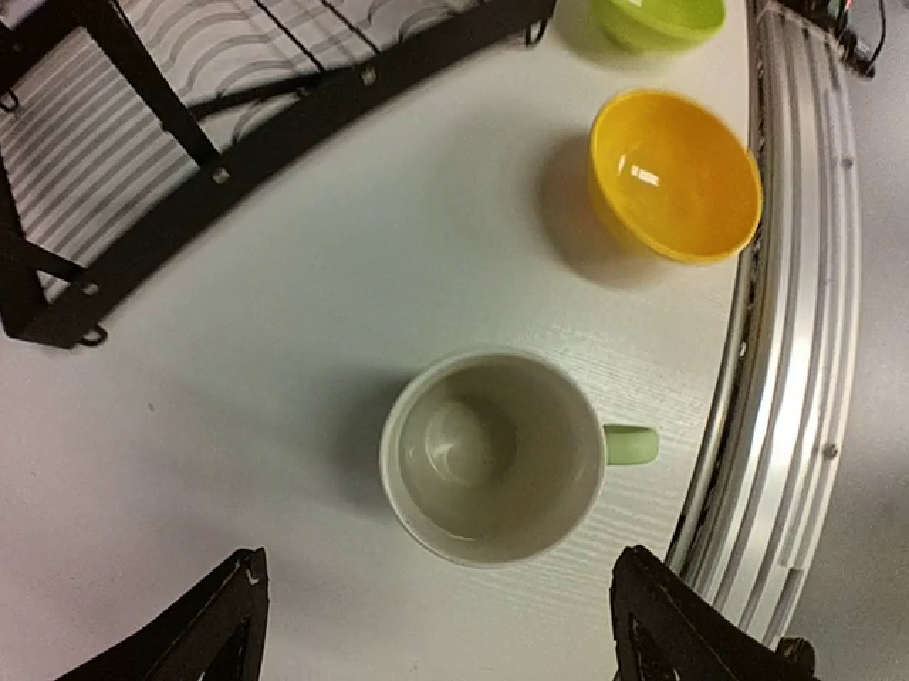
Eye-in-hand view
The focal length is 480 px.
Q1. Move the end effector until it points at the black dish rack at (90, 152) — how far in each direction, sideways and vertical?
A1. Just 25.4 cm left and 9.0 cm up.

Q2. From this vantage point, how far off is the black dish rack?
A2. I'd say 26.9 cm.

